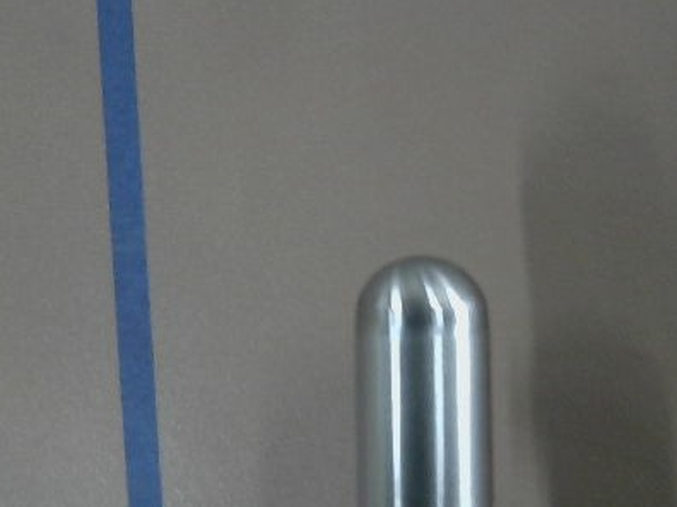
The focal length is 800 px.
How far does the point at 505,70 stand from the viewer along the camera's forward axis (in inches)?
7.08

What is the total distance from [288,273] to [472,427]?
0.219ft

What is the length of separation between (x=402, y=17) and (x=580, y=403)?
99 mm

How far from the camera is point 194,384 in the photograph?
20.8cm

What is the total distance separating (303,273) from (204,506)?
0.067 m

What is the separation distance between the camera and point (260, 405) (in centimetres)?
20.4

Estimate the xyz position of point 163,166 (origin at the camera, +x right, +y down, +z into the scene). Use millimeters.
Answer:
(-45, -22, 204)

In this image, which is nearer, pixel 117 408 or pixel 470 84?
pixel 470 84

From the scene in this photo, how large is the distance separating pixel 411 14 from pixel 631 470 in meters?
0.118

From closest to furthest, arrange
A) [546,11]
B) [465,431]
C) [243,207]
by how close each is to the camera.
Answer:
1. [465,431]
2. [546,11]
3. [243,207]

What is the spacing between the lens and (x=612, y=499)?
0.185 meters

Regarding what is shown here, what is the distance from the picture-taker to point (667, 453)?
18.1 centimetres

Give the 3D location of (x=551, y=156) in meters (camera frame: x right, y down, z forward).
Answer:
(0.049, -0.022, 0.180)

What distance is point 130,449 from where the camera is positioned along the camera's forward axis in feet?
0.706

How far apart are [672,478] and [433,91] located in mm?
104

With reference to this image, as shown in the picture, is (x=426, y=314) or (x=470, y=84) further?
(x=470, y=84)

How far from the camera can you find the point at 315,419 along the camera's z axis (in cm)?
20.0

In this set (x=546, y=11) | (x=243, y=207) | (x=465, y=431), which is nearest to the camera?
(x=465, y=431)

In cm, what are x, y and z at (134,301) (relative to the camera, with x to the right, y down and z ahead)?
(-5.3, 1.2, 21.0)

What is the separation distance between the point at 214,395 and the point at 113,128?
73mm

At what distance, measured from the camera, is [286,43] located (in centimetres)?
19.2

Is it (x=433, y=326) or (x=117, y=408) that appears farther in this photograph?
(x=117, y=408)

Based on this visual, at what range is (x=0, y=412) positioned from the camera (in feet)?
0.736
